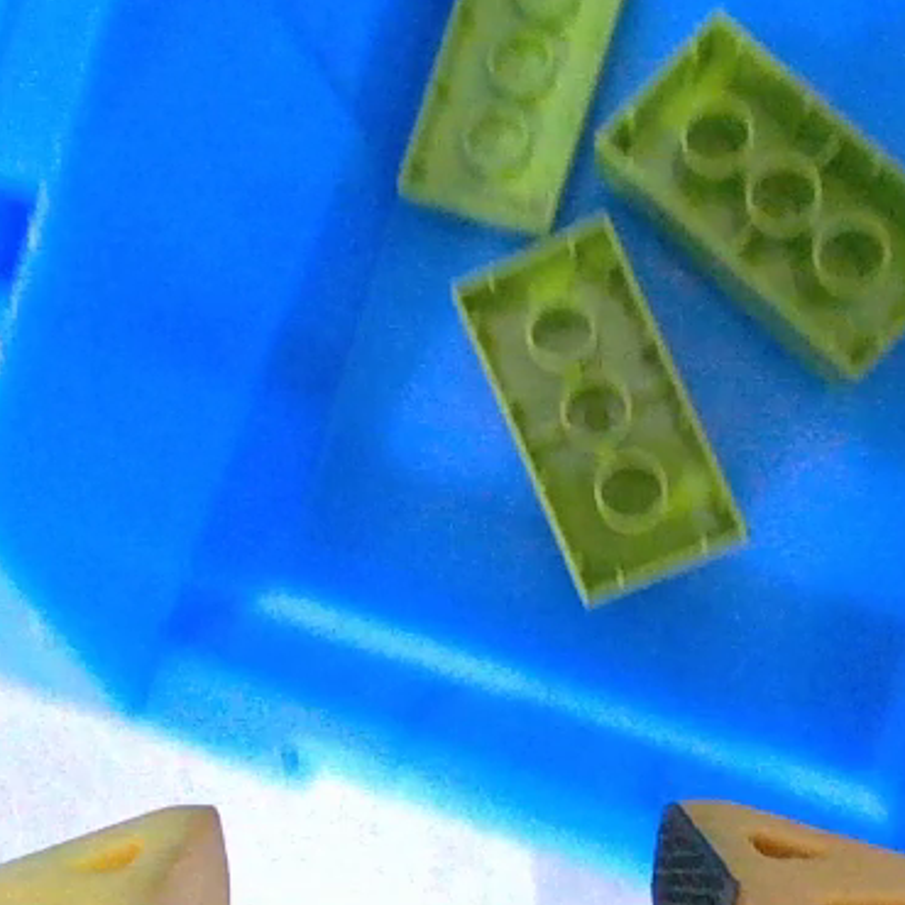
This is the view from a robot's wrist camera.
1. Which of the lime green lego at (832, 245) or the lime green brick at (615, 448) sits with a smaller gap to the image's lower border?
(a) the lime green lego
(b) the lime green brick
(b)
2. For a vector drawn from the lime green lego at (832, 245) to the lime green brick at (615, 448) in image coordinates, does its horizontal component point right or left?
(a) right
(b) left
(b)
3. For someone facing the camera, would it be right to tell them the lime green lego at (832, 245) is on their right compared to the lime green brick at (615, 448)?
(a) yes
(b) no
(b)
